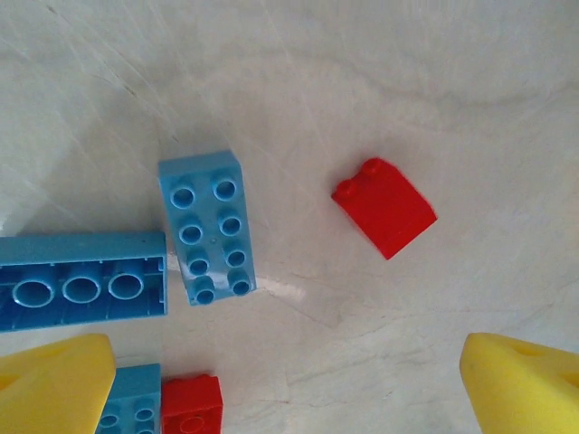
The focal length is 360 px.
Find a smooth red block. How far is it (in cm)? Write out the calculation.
Location: (378, 198)
Endpoints: (356, 174), (413, 238)
Size in the image = sqrt((413 - 356)**2 + (238 - 174)**2) = 86 px
Real size ~ 4.1 cm
Depth = focal length * real size / size in the image = 360 * 4.1 / 86 = 17.2 cm
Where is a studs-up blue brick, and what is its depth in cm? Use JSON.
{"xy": [202, 187], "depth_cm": 13.7}
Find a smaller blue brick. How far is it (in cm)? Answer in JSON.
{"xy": [131, 410], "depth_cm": 17.4}
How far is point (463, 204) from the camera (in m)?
0.21
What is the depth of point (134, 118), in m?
0.14
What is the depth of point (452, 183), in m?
0.20
